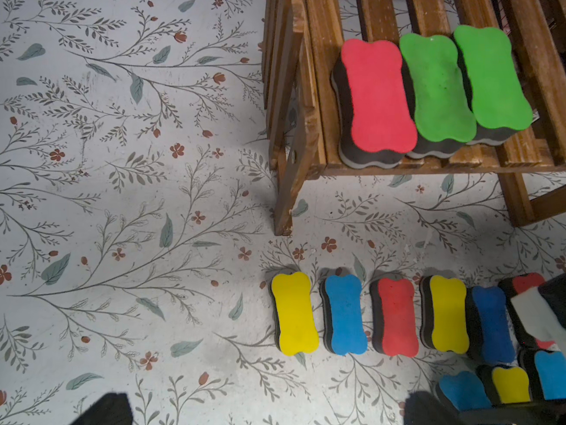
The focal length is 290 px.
Looking through the camera, the red eraser at (382,123) is about 0.159 metres away.
The side of the gripper that the blue eraser at (345,338) is on is the right.
The yellow eraser at (290,286) lies ahead of the gripper tips, along the gripper axis, by 0.173 metres.
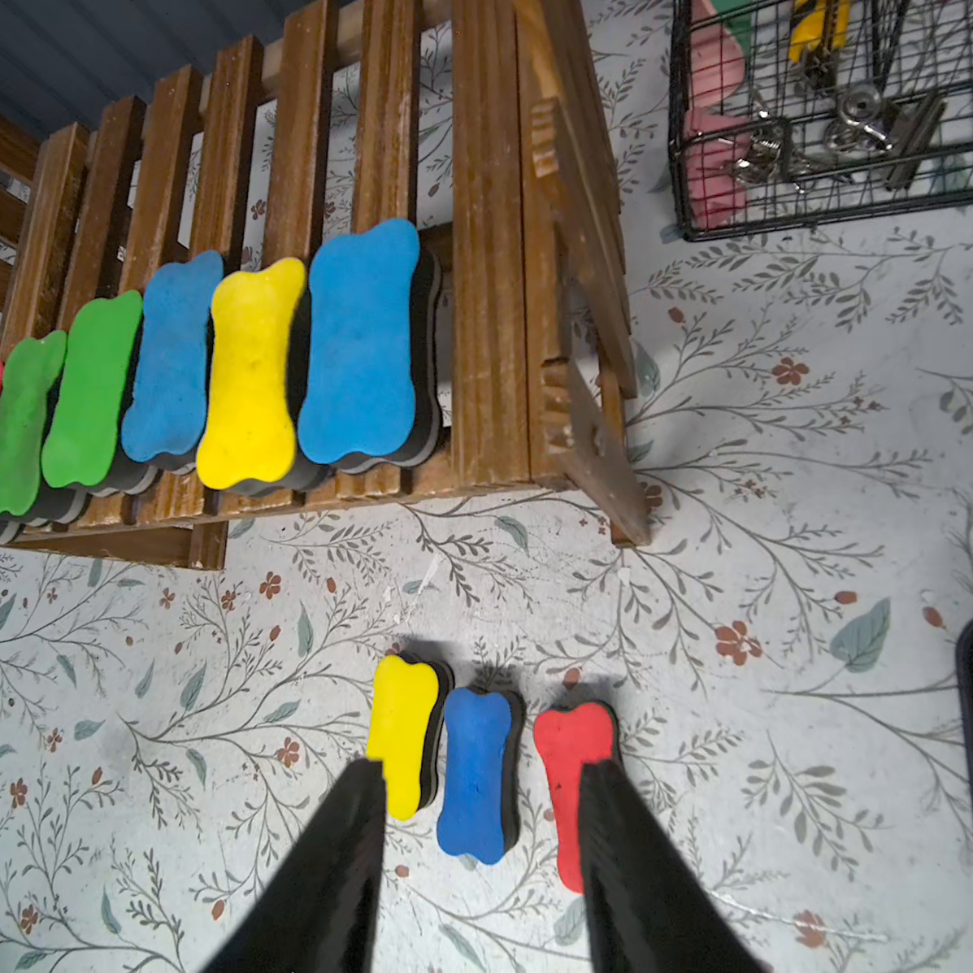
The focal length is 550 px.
Looking through the camera, the blue eraser at (166,415) is about 0.188 metres away.
The side of the gripper that the blue eraser at (166,415) is on is the left.
The yellow eraser at (410,693) lies ahead of the gripper tips, along the gripper axis, by 0.151 metres.
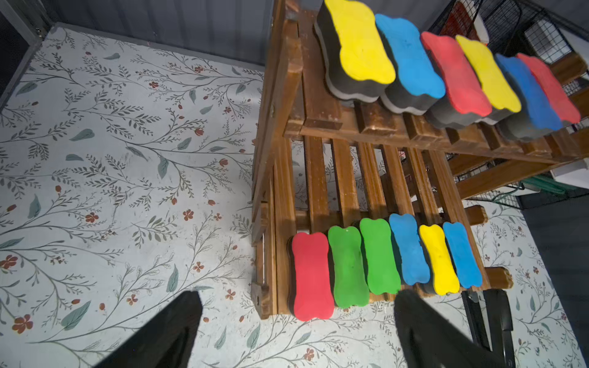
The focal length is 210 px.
Looking through the camera, the red eraser at (313,298) is about 0.177 metres away.
The side of the gripper that the red eraser at (313,298) is on is the right.
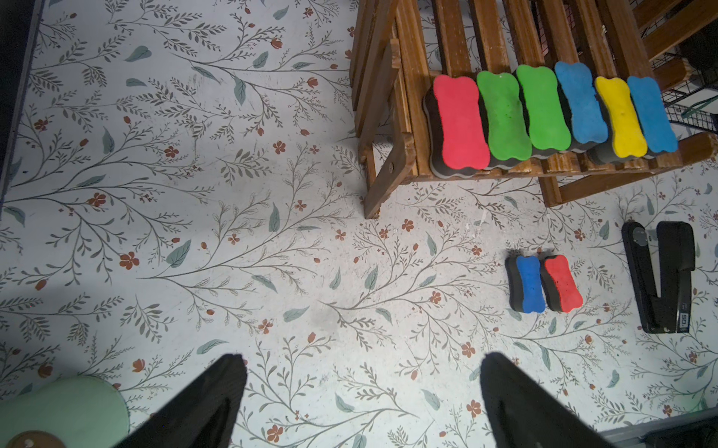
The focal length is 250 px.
Looking through the camera, the blue eraser at (589,128) is about 0.204 metres away.
The side of the gripper that the yellow eraser at (614,92) is on is the right.
